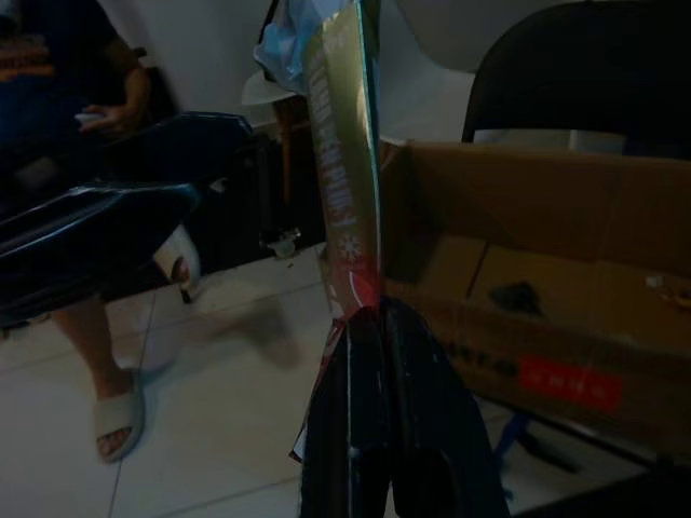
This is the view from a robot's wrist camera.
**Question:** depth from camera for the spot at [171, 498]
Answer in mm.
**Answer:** 847

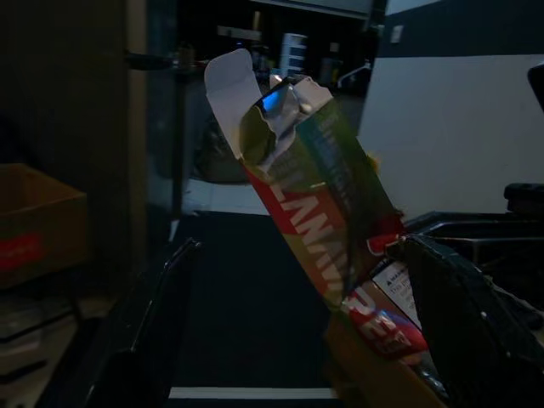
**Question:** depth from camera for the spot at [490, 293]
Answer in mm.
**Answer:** 74

